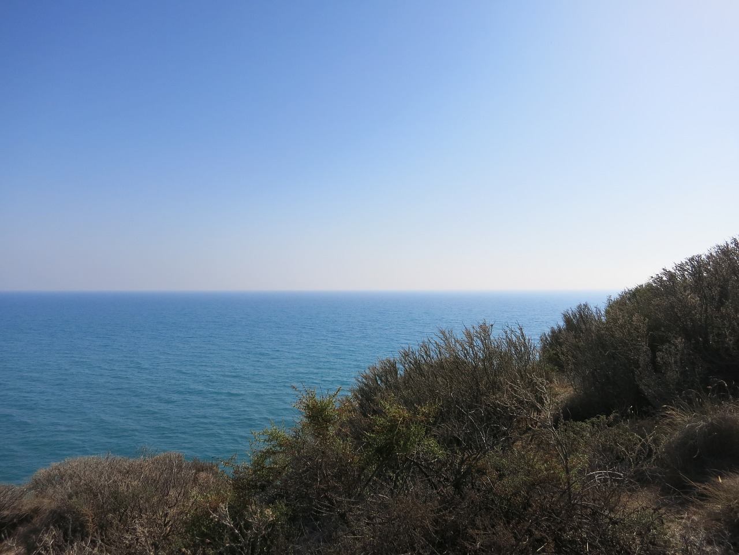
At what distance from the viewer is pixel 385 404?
502cm

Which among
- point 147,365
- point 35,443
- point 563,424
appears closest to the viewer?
point 563,424

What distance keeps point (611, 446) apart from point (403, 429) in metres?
2.83

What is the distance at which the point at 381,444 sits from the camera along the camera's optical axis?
4809 mm

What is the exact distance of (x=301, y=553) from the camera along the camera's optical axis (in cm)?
431

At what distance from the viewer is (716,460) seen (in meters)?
4.52

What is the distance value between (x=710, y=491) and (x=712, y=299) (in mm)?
4481

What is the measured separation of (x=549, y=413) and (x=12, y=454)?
83.1ft

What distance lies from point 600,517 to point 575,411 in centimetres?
496

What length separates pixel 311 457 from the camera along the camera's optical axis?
527cm

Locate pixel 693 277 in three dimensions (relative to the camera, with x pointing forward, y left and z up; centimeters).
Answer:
(733, -634, -1)

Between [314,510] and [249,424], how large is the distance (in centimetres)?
1820

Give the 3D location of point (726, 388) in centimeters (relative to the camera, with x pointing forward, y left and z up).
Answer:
(588, -560, -174)

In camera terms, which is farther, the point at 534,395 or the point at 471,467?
the point at 534,395

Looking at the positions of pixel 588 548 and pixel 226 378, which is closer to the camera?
pixel 588 548

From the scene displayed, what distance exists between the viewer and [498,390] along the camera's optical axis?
6.87 metres

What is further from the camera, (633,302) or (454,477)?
(633,302)

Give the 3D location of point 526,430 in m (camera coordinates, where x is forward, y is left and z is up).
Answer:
(5.29, -2.22, -2.16)

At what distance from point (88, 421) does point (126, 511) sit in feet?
71.8

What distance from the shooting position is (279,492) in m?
5.34

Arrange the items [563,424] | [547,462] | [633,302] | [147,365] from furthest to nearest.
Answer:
[147,365]
[633,302]
[563,424]
[547,462]

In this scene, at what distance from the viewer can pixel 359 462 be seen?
5043 millimetres

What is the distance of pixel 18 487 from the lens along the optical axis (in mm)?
9477
